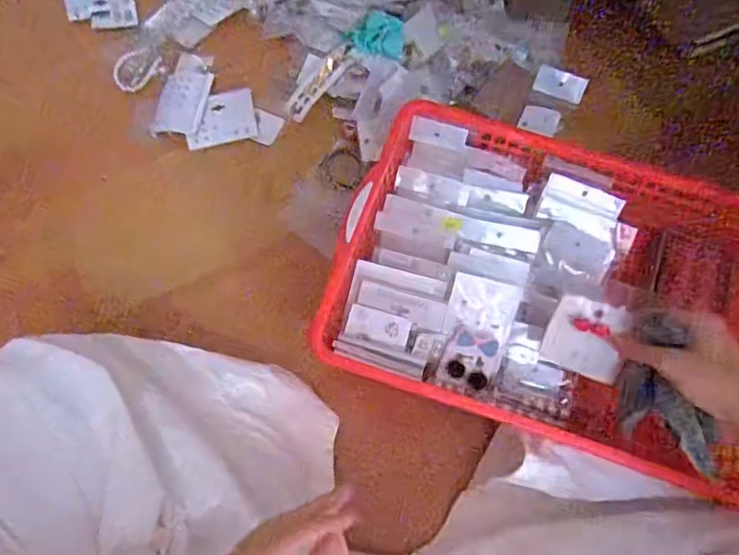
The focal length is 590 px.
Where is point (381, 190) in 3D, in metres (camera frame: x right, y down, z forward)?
(0.011, -0.086, 0.580)

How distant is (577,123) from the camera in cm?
70.3

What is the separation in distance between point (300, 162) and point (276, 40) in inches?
6.54

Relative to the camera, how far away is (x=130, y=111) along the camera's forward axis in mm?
693

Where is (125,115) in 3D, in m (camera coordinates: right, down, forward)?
(-0.287, -0.190, 0.689)

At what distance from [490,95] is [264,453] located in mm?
484

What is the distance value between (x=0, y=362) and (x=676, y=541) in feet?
1.709

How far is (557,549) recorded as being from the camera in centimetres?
46.2

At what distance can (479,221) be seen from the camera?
0.599m

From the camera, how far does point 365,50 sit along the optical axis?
69.0 centimetres

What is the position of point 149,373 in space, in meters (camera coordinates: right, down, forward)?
(-0.175, 0.077, 0.467)

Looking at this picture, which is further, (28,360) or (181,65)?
(181,65)

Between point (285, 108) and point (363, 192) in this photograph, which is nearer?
point (363, 192)

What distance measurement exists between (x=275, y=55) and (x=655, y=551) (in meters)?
0.640

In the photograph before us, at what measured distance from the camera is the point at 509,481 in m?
0.488

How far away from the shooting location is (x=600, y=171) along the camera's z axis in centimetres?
60.0

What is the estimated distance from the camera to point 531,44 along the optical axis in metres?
0.717

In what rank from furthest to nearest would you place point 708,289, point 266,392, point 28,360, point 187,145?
point 187,145
point 708,289
point 266,392
point 28,360

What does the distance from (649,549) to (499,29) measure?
0.577m

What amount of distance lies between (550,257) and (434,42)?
292mm

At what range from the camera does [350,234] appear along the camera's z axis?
0.555 m

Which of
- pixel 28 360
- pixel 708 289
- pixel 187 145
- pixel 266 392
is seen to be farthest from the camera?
pixel 187 145

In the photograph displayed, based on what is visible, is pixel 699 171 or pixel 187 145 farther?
pixel 187 145
